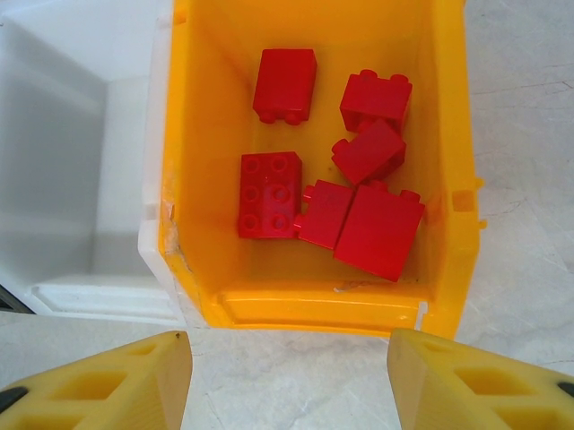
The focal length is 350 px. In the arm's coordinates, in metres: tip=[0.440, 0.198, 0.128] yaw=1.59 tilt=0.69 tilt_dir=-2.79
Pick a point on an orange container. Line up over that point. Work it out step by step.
Orange container: at (314, 309)
Where the gripper would land: (330, 319)
Error right in the picture ≈ -0.007 m
Error up in the picture ≈ 0.005 m
Picture right, in the arm's axes = (cos(yaw), sin(yaw)) = (cos(1.59), sin(1.59)) = (-0.019, 1.000)
Picture up, in the arm's axes = (-sin(yaw), cos(yaw)) = (-1.000, -0.019)
Move = error right · picture right + error up · picture up = -0.007 · (-0.019, 1.000) + 0.005 · (-1.000, -0.019) = (-0.005, -0.007) m
New position = tip + move = (0.440, 0.198) + (-0.005, -0.007) = (0.435, 0.191) m
Length of the move = √((-0.005)² + (-0.007)²) = 0.009 m
Lined up before moving (within 0.02 m)? 0.009 < 0.02, so yes
